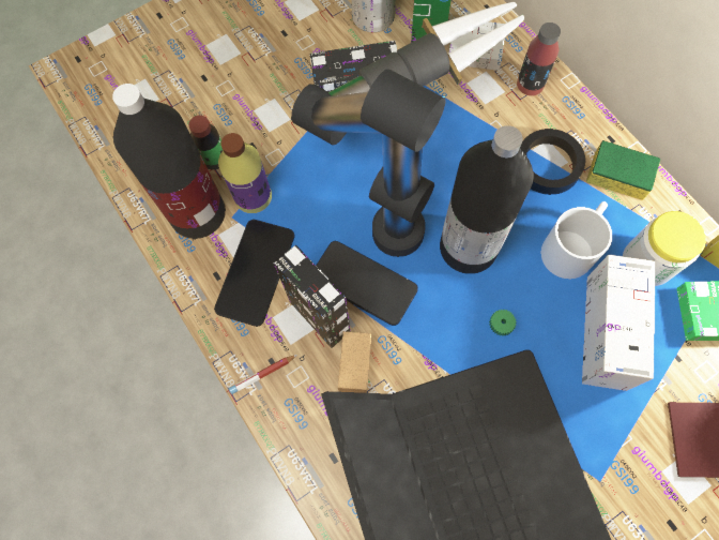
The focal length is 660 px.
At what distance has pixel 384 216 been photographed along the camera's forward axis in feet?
3.04

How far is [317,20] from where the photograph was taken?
1138 mm

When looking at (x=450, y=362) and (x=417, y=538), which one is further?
(x=450, y=362)

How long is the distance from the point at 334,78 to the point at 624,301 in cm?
53.1

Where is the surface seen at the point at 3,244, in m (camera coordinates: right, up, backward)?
(-0.970, 0.069, -1.787)

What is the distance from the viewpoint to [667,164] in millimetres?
1331

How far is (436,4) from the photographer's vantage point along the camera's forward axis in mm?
1015

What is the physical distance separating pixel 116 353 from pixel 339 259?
3.101 feet

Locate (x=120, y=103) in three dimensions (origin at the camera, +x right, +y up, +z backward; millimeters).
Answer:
(-264, 184, -724)

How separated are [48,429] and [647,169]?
1460 mm

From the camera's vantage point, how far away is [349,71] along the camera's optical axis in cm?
101.3

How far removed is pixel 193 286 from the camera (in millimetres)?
980

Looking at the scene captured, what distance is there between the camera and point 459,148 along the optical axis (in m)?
1.05

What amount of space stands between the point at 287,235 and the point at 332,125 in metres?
0.23

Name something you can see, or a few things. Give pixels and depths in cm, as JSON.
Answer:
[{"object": "bottle", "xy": [205, 140], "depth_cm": 97.2}, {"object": "box", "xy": [354, 362], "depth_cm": 89.6}]

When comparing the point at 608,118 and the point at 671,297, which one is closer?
the point at 671,297

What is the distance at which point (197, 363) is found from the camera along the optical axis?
5.464 feet

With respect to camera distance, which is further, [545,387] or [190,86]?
[190,86]
